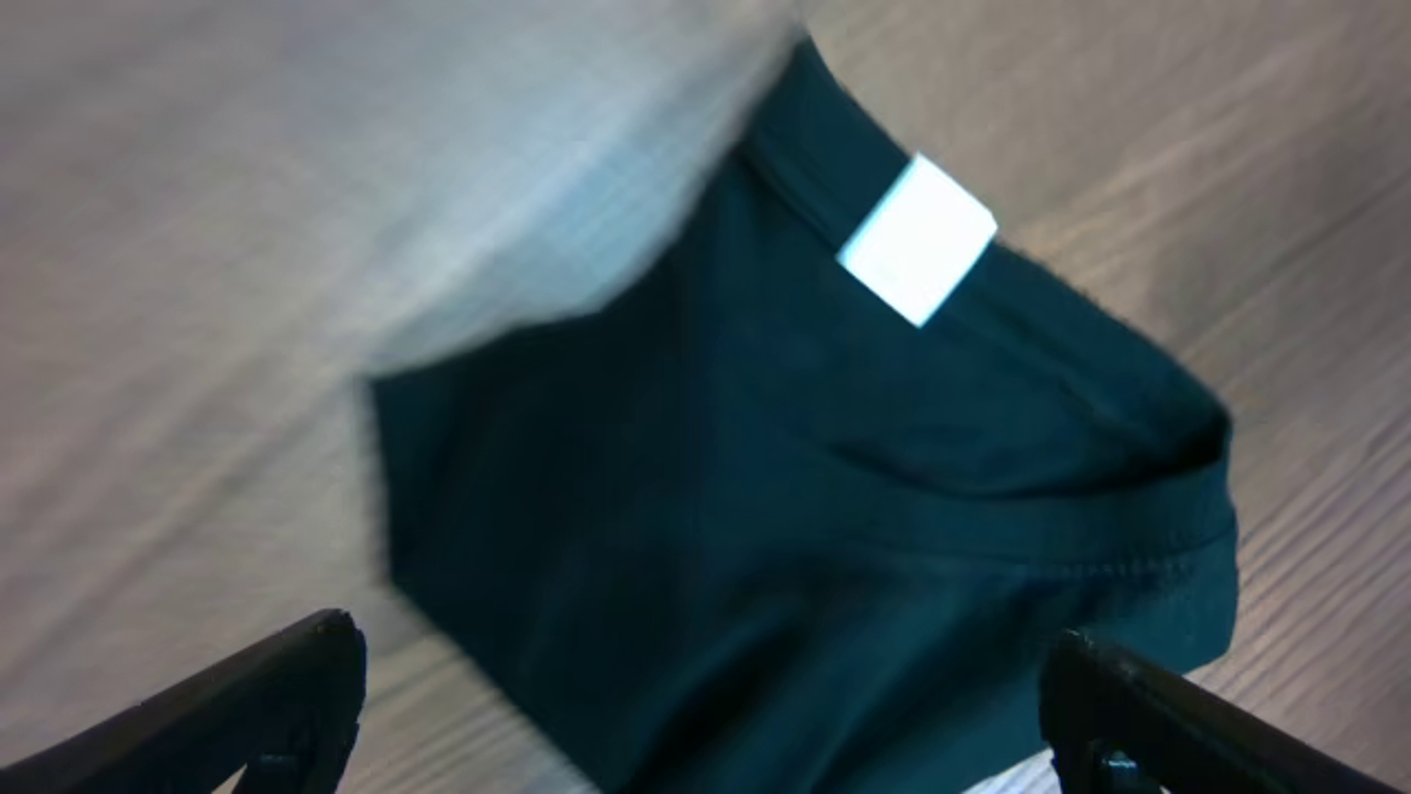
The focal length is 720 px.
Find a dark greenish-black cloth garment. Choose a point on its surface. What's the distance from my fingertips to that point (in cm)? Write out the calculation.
Where the fingertips would meet: at (701, 652), depth ≈ 9.5 cm
Dark greenish-black cloth garment: at (772, 506), depth ≈ 26.2 cm
Ahead = object depth - fingertip depth = 26.2 - 9.5 = 16.7 cm
Right of the fingertips ≈ 2.4 cm
Down from the fingertips ≈ 0.5 cm
Straight-line distance = sqrt(ahead^2 + right^2 + down^2) = sqrt(16.7^2 + 2.4^2 + 0.5^2) = 16.9 cm
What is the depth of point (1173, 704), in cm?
7.1
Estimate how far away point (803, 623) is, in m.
0.263
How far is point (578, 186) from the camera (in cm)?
24.7
